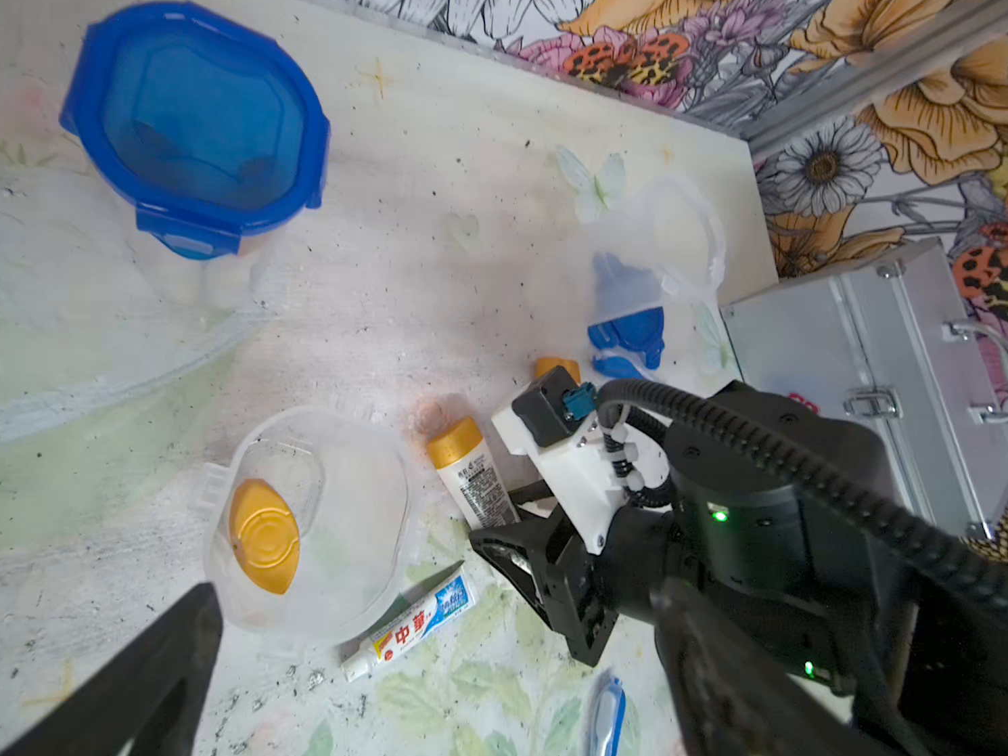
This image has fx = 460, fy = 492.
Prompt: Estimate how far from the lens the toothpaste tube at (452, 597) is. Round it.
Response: roughly 0.32m

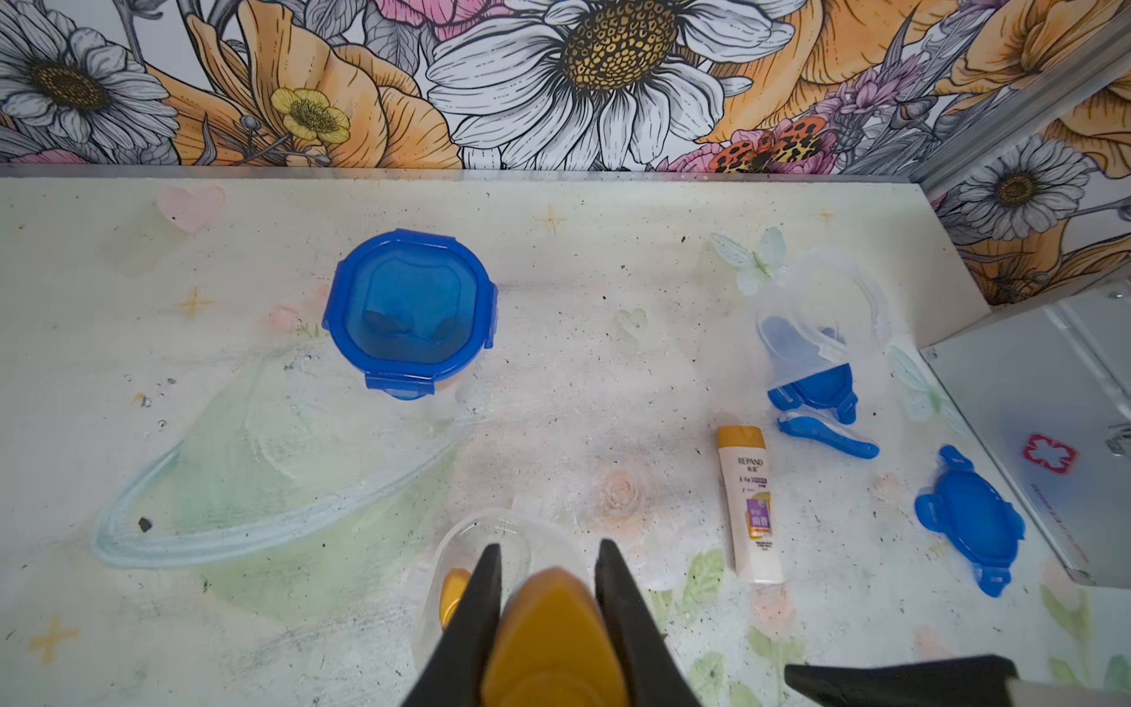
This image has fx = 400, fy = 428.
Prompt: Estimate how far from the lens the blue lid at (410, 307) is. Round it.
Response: roughly 0.21m

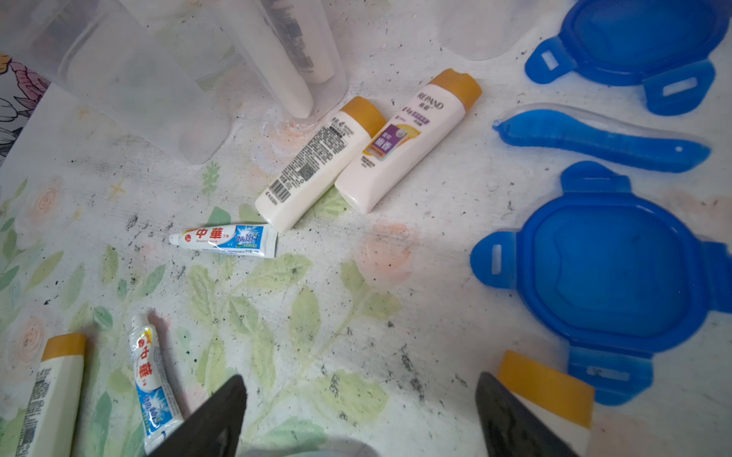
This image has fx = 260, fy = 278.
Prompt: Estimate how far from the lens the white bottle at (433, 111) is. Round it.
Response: roughly 0.18m

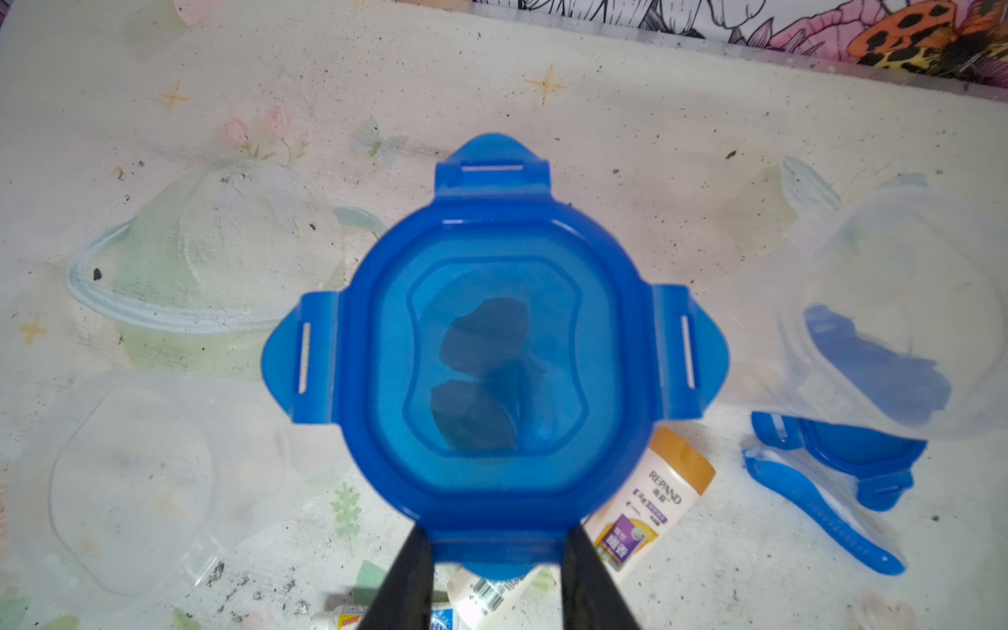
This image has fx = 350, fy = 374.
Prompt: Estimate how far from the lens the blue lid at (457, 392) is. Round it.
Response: roughly 0.09m

